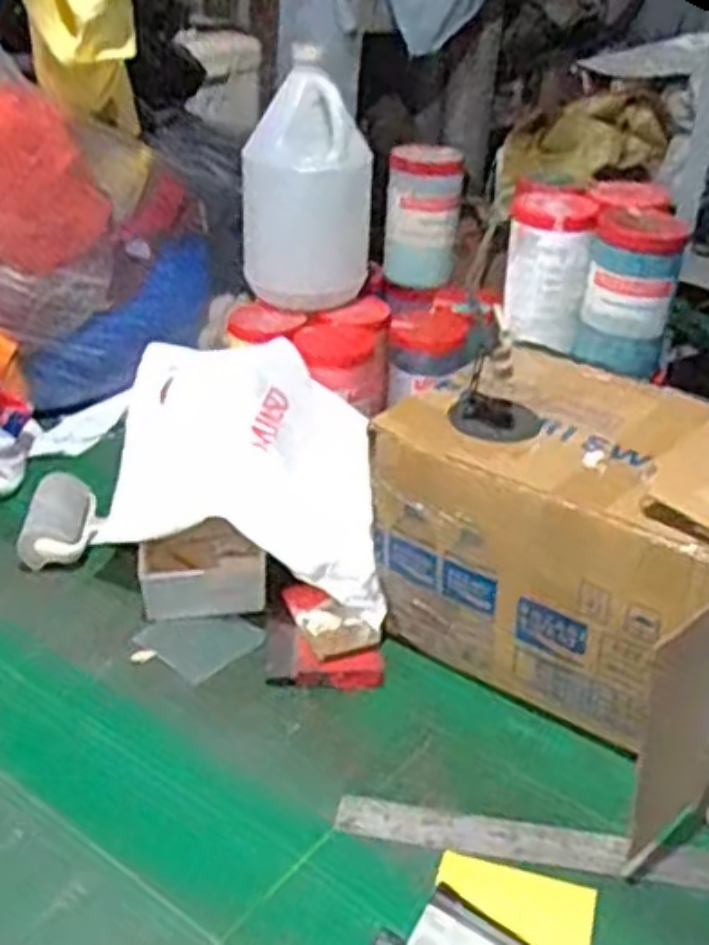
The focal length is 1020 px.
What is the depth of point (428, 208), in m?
1.288
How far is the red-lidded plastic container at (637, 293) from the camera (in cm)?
112.7
